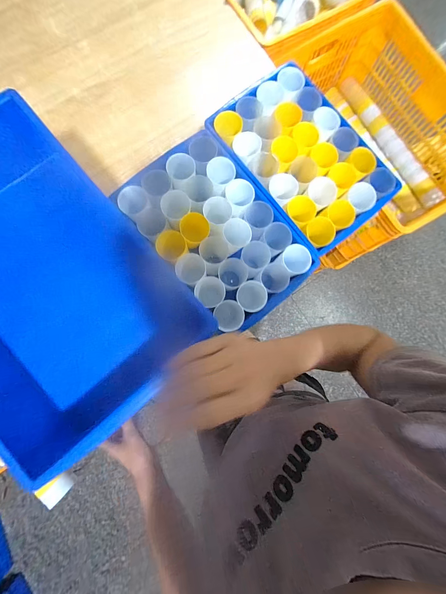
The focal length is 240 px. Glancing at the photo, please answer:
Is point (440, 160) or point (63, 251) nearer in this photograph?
point (63, 251)

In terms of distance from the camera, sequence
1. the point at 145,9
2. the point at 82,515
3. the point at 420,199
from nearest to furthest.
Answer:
the point at 145,9, the point at 420,199, the point at 82,515

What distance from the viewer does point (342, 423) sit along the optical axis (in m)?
0.228

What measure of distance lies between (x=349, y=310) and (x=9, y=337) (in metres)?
1.423

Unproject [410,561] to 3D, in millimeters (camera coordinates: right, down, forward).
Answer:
(119, 168, 153)

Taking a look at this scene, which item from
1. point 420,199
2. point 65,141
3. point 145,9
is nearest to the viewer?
point 65,141

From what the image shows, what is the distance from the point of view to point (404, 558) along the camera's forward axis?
0.155 metres

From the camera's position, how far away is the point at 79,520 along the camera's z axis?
1.228m

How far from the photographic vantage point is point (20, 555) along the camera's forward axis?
3.959 feet

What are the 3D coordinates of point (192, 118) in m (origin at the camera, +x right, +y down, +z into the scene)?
(-0.082, -0.485, 0.655)

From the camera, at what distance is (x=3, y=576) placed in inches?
45.22

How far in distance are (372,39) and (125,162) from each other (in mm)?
947

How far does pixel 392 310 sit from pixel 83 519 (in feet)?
6.482

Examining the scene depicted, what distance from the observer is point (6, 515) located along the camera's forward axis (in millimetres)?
1197

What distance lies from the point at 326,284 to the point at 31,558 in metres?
2.065

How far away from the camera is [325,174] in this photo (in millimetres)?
561

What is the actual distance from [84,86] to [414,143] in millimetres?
1112

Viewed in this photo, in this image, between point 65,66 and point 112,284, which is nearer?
point 112,284

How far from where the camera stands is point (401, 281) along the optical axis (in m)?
1.372

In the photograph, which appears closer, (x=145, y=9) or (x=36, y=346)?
(x=36, y=346)

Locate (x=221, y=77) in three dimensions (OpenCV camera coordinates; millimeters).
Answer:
(-5, -601, 661)

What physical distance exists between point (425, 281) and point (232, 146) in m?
1.431

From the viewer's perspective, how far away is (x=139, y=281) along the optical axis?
1.641 feet
